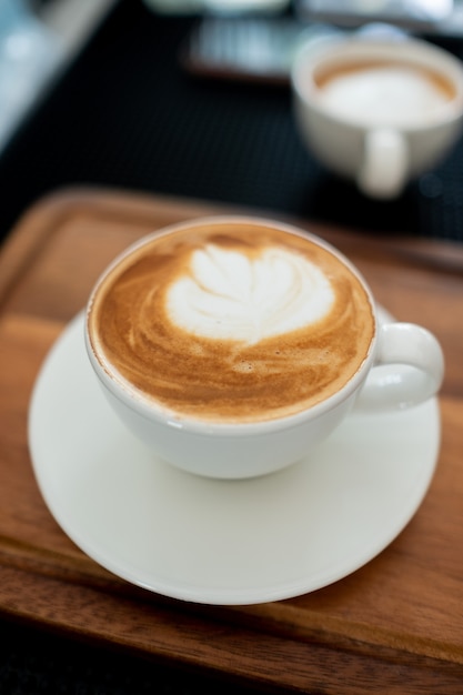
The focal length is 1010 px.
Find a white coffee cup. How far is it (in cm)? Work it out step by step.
Position in the image: (262, 430)
Opposite edges: (86, 333), (442, 363)
Size in pixels = sqrt((442 - 86)**2 + (363 - 333)**2) = 357 px
Physical size ~ 12.1 cm
Depth = focal length * physical size / size in pixels = 1010 * 12.1 / 357 = 34.2 cm
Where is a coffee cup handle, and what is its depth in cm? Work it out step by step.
Position in the image: (402, 369)
Opposite edges: (373, 411), (429, 331)
Size in pixels = sqrt((429 - 373)**2 + (411 - 331)**2) = 98 px
Physical size ~ 3.4 cm
Depth = focal length * physical size / size in pixels = 1010 * 3.4 / 98 = 35.0 cm
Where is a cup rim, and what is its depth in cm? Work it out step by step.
Position in the image: (213, 425)
Opposite edges: (89, 354), (378, 332)
Size in pixels = sqrt((378 - 89)**2 + (354 - 332)**2) = 290 px
Physical size ~ 9.2 cm
Depth = focal length * physical size / size in pixels = 1010 * 9.2 / 290 = 32.0 cm
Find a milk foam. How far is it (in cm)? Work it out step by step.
Position in the image: (249, 293)
Opposite edges: (167, 298), (331, 291)
Size in pixels = sqrt((331 - 167)**2 + (298 - 291)**2) = 164 px
Physical size ~ 5.9 cm
Depth = focal length * physical size / size in pixels = 1010 * 5.9 / 164 = 36.3 cm
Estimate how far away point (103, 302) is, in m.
0.356
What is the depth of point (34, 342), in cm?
42.2
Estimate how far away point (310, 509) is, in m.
0.350
